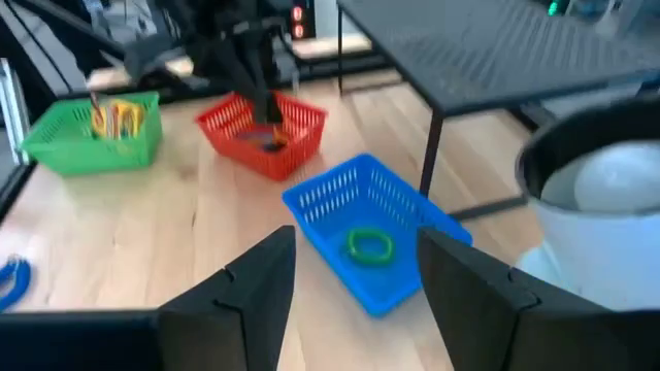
To come in line with the gripper, the red basket @ <225, 122> has to travel across the image to the right.
Vertical direction of the red basket @ <225, 122> from the blue basket @ <356, 197> in the frame: up
Moving the red basket @ <225, 122> over to the blue basket @ <356, 197> requires a horizontal shift in the frame to the right.
